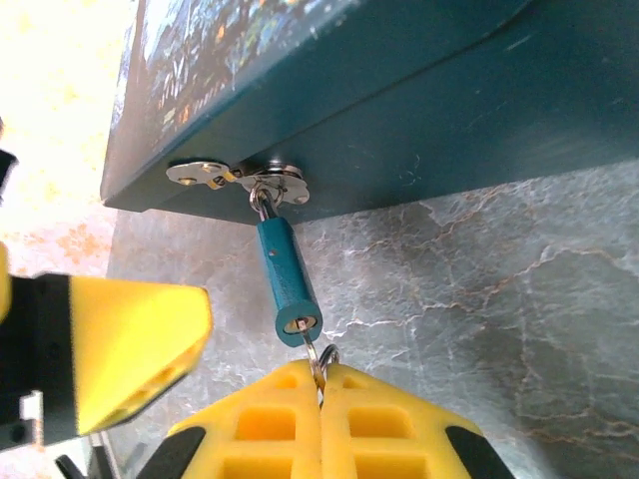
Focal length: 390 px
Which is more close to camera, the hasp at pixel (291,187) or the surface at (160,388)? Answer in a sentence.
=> That would be the hasp at pixel (291,187).
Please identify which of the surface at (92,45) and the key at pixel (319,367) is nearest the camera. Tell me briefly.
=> The key at pixel (319,367), it seems.
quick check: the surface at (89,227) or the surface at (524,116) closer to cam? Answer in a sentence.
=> That's the surface at (524,116).
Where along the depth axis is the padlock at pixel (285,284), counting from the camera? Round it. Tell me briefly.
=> Somewhere near 9 cm.
